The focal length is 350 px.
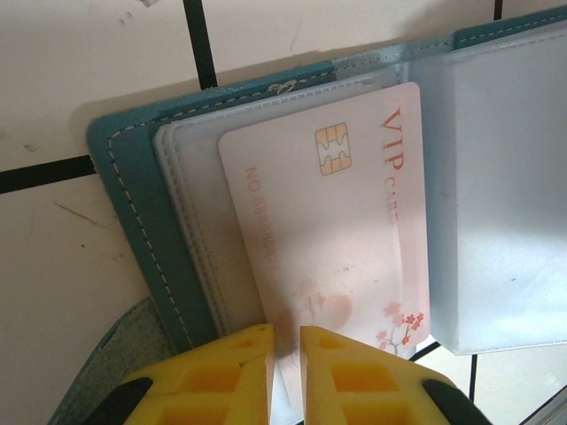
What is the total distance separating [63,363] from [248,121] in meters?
0.068

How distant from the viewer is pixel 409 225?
0.327 ft

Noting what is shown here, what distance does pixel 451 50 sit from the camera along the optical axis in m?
0.097

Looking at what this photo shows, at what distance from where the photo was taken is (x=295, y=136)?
7.9cm

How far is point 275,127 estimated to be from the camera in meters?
0.076

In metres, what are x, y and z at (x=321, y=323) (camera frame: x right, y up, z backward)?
(0.011, -0.030, -0.098)

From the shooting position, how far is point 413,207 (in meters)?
0.098

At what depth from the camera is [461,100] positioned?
0.090 meters

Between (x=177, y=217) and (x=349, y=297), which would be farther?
(x=349, y=297)

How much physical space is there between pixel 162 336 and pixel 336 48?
83 mm

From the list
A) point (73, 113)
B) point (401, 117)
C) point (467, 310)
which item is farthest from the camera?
point (467, 310)

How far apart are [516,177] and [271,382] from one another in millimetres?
86

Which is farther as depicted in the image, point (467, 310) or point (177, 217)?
point (467, 310)

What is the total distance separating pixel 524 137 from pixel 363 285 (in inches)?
2.32

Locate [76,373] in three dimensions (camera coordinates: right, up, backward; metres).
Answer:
(-0.047, -0.036, -0.080)

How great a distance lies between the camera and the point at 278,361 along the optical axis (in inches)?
3.85

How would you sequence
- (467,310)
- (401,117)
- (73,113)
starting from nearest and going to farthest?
1. (73,113)
2. (401,117)
3. (467,310)

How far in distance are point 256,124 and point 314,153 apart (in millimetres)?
16

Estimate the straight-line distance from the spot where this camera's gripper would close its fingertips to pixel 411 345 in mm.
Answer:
49

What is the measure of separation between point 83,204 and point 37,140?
1.5 centimetres

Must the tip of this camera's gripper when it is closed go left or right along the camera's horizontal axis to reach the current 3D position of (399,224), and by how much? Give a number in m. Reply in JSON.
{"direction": "right", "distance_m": 0.031}

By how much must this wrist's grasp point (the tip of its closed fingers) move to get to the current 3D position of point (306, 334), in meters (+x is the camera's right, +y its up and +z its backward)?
(0.004, 0.006, 0.011)

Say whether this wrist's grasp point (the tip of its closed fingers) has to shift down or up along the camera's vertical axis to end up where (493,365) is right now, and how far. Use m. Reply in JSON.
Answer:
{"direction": "down", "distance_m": 0.041}

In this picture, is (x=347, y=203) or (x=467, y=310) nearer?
(x=347, y=203)

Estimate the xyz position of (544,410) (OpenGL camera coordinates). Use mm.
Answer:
(166, -124, -220)

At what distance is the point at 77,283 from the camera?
0.075 meters

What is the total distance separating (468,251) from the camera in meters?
0.105
